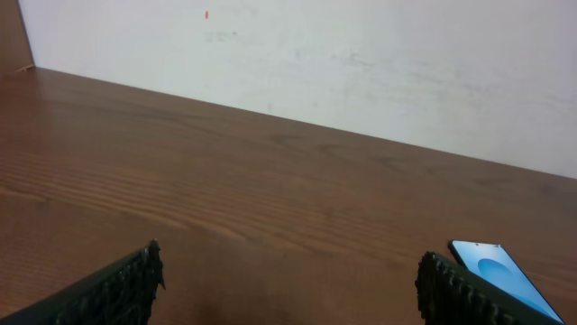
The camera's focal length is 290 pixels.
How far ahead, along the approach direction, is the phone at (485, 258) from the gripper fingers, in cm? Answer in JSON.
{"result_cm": 19.8}
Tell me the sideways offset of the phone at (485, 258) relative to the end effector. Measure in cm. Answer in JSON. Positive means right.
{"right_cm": 23.9}
